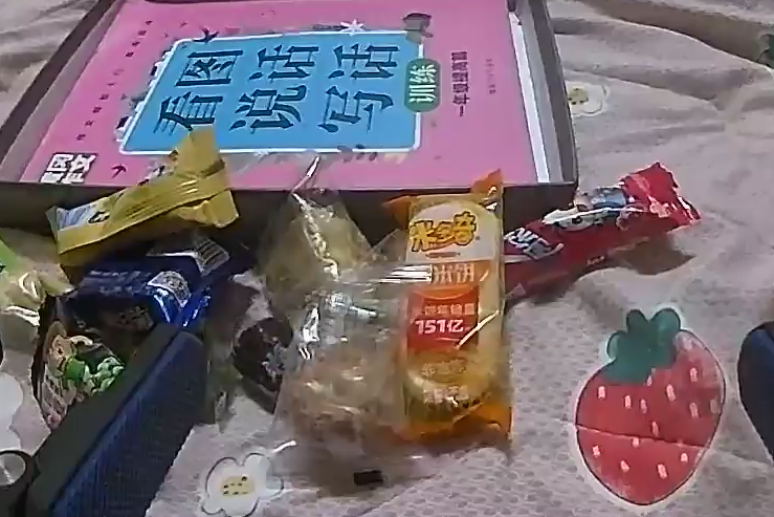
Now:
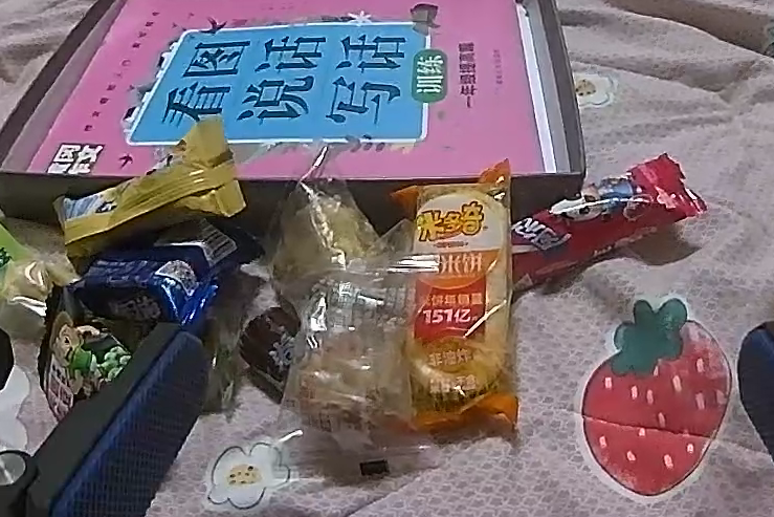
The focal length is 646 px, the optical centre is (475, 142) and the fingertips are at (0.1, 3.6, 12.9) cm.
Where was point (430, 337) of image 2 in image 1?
[423, 347]
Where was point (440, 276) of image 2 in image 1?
[432, 286]
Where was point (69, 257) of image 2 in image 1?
[62, 267]
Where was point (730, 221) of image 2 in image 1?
[723, 230]
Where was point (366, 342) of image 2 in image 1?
[358, 353]
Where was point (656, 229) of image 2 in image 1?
[648, 238]
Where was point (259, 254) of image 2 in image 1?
[252, 264]
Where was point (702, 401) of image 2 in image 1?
[695, 410]
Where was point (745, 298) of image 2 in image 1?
[737, 306]
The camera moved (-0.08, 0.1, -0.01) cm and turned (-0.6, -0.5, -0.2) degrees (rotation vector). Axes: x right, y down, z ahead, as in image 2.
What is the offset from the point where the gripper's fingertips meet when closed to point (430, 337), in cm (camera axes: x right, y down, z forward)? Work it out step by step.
In image 1: (423, 347)
Lens distortion: small
Corrected for the turn = (423, 347) rotated by (0.6, 0.5, 0.2) degrees = (428, 339)
Disparity in x = 428 − 430 = -2 px, too small to triangulate
Depth by eye ≈ 20.5 cm
Right of the camera ≈ -1.5 cm
Down from the camera ≈ 6.4 cm
Offset = (right, down, depth) − fingertips = (-1.5, 6.4, 20.5) − (0.1, 3.6, 12.9) = (-1.6, 2.8, 7.6) cm
Would closing now pinch that exact spot? no
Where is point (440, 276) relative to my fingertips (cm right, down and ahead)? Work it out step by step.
In image 1: (432, 286)
Lens distortion: small
Corrected for the turn = (432, 286) rotated by (0.6, 0.5, 0.2) degrees = (437, 279)
Disparity in x = 437 − 440 = -3 px, too small to triangulate
Depth by eye ≈ 22.3 cm
Right of the camera = (x − centre x) × depth ÷ focal length = (440 − 475) × 22.3 ÷ 646 = -1.2 cm
Down from the camera = (y − centre y) × depth ÷ focal length = (276 − 142) × 22.3 ÷ 646 = 4.6 cm
Offset = (right, down, depth) − fingertips = (-1.2, 4.6, 22.3) − (0.1, 3.6, 12.9) = (-1.3, 1.0, 9.4) cm
Would closing now pinch that exact spot? no
